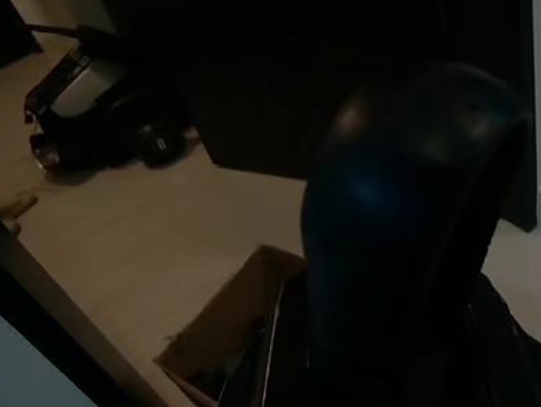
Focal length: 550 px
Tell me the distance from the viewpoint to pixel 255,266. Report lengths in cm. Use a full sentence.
The camera sees pixel 255,266 at a depth of 107.1 centimetres.
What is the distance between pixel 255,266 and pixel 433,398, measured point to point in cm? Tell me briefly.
Straight-line distance, pixel 255,266 to pixel 433,398: 100.3 centimetres.
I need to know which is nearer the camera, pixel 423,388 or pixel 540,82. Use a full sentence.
Of pixel 423,388 and pixel 540,82, the camera is closer to pixel 423,388.
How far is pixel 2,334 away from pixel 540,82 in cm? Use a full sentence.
The vector from pixel 2,334 to pixel 540,82 has a length of 87.9 centimetres.
